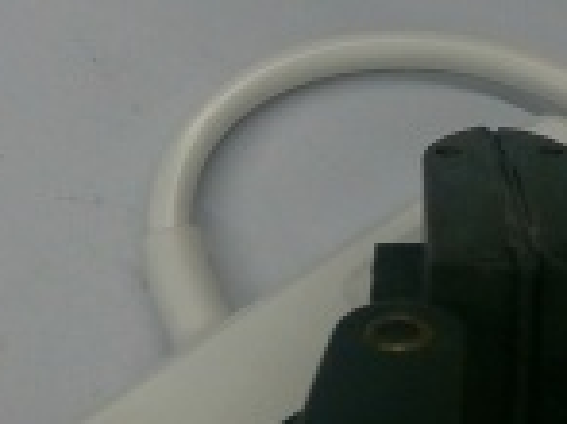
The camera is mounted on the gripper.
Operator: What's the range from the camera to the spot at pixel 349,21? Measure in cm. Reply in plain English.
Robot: From the viewpoint of this photo, the spot at pixel 349,21 is 15.3 centimetres away.
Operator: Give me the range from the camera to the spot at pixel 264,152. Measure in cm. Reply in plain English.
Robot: From the viewpoint of this photo, the spot at pixel 264,152 is 14.9 centimetres away.
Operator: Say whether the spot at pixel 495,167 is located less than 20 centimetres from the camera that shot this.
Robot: yes
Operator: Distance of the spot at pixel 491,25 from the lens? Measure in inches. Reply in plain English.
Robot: The camera is separated from the spot at pixel 491,25 by 5.9 inches.
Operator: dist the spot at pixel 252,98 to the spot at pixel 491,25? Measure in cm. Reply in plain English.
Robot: Between the spot at pixel 252,98 and the spot at pixel 491,25, the distance is 4.6 centimetres.
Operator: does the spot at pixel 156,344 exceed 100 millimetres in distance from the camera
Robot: yes
